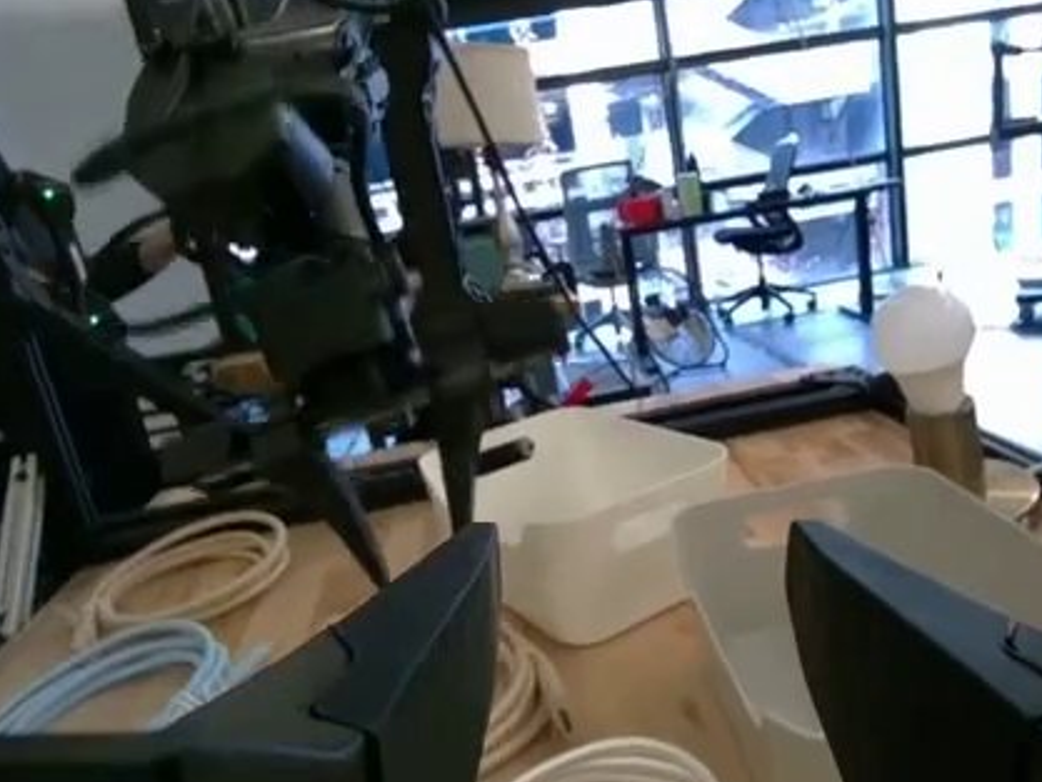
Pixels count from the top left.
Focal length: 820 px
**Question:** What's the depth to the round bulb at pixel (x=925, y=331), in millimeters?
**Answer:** approximately 469 mm

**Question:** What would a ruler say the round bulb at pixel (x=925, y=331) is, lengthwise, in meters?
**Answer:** approximately 0.076 m

